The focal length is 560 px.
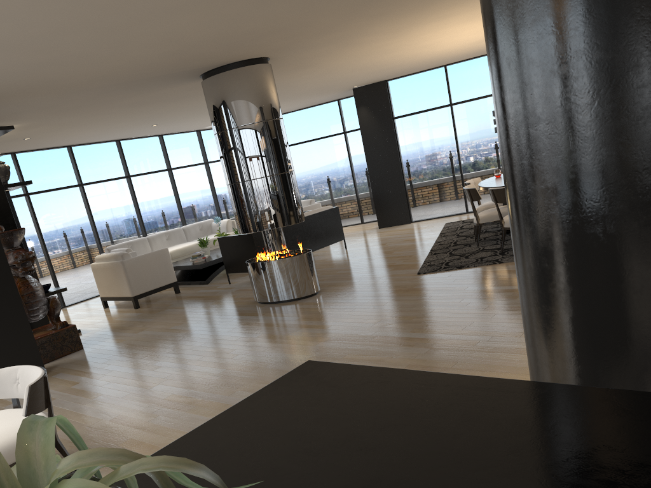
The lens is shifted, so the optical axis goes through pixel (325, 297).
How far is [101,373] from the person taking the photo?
5.44 m

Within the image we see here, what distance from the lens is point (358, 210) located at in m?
12.7

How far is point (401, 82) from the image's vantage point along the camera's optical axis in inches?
414

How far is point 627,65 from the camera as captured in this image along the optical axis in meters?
1.59

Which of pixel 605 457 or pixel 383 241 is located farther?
pixel 383 241

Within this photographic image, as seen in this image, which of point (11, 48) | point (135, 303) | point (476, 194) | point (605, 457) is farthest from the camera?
point (135, 303)

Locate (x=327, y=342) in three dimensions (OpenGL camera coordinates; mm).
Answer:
(14, -394, -4902)

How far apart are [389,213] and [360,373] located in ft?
33.6

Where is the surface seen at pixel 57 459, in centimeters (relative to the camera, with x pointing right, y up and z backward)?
(-32, -20, -68)

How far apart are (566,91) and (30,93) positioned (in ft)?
17.8

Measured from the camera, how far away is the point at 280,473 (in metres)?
0.85

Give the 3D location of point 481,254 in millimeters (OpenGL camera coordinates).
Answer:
(1933, 536, -6950)

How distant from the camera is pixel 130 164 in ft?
36.1

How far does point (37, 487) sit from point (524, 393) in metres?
0.72

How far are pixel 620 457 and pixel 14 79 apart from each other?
5.53 m

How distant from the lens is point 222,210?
1270 centimetres

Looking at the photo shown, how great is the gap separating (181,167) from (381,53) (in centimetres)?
578

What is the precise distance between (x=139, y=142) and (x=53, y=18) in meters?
7.92

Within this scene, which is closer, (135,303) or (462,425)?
(462,425)

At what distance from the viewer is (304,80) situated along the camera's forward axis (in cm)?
840

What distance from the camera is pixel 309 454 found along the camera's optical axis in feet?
2.92

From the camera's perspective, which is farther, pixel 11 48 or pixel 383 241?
pixel 383 241

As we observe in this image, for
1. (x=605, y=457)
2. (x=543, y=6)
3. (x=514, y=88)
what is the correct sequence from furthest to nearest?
(x=514, y=88)
(x=543, y=6)
(x=605, y=457)
